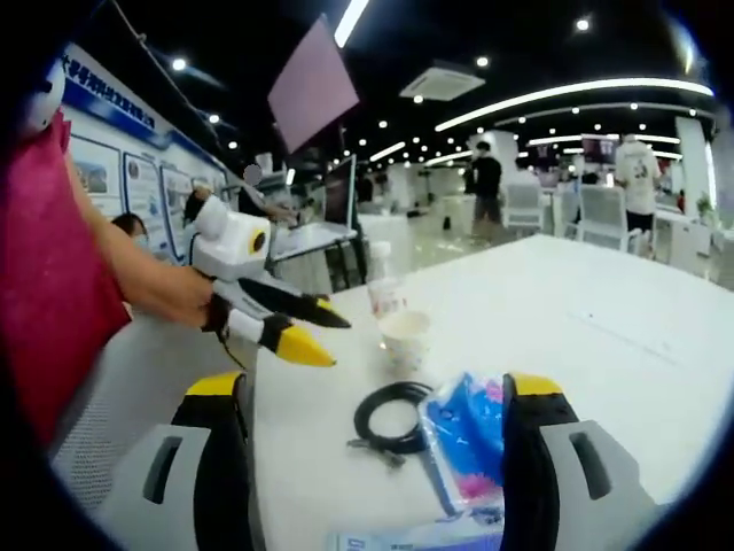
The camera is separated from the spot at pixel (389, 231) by 2.1 m.
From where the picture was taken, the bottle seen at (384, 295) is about 0.4 m away.
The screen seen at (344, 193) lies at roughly 0.8 m from the camera.
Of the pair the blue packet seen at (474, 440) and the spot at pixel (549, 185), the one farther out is the spot at pixel (549, 185).
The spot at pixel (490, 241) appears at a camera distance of 3.5 m.
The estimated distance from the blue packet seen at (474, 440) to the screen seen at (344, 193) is 0.7 m.
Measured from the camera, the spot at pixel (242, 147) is 4.0 m away.
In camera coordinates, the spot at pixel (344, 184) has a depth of 0.8 m.
